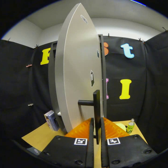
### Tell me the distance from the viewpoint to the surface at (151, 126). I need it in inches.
21.4 in.

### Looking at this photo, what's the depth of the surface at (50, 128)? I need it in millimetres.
651 mm.

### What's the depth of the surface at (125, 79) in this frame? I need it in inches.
33.5 in.

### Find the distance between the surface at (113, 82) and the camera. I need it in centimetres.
88.7 cm.

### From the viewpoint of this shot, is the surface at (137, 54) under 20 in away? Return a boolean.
False

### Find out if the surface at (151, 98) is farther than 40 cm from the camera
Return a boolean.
True

